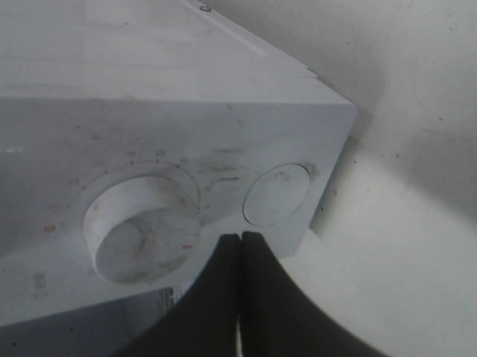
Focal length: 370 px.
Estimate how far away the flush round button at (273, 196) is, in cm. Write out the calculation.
Physical span ≈ 3.4 cm
Endpoints: (243, 213), (308, 177)
Apparent span = √((308 − 243)² + (213 − 177)²) = 74 px
Distance = focal length × physical span / apparent span = 370 × 3.4 / 74 = 17.0 cm
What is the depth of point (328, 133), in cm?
16.0
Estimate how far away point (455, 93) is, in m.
0.141
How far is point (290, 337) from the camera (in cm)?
6.5
